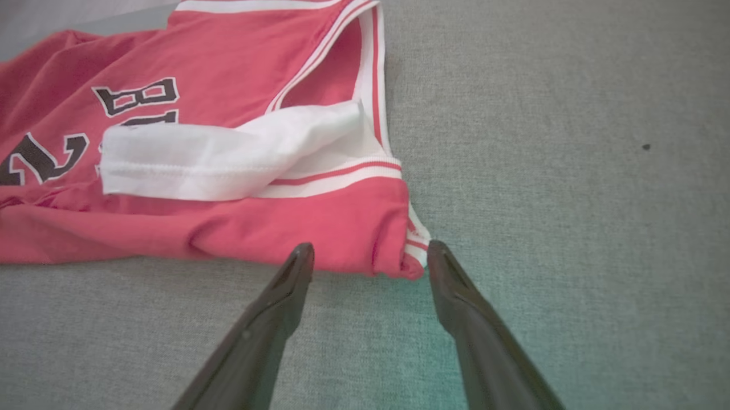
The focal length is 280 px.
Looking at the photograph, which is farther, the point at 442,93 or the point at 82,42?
the point at 82,42

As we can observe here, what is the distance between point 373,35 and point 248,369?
7.46 inches

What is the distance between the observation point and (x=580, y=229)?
13.4 cm

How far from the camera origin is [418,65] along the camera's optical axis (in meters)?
0.182

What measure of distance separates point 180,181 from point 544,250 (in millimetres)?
181

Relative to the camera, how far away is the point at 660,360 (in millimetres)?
112

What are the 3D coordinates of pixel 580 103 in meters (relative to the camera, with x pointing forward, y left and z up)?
(0.157, -0.123, 0.072)

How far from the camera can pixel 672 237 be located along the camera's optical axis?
12.7 centimetres

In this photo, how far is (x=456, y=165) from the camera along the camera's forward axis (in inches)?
6.03

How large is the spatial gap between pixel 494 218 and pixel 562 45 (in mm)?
132

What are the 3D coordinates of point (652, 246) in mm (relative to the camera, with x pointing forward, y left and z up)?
(127, -135, -9)

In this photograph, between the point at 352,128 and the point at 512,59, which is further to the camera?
the point at 512,59

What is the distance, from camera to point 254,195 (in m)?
0.140

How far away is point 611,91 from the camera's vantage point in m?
0.158

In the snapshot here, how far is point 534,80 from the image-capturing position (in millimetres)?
167

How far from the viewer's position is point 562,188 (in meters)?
0.142

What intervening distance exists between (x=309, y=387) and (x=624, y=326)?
0.466 feet

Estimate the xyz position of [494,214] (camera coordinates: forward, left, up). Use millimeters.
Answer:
(142, -65, 6)

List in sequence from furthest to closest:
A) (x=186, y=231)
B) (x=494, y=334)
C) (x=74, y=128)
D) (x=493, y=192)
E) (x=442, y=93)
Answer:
1. (x=74, y=128)
2. (x=442, y=93)
3. (x=493, y=192)
4. (x=186, y=231)
5. (x=494, y=334)

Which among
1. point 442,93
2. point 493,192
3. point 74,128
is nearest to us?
point 493,192

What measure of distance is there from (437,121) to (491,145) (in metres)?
0.034

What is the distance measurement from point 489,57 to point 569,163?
8.6 centimetres
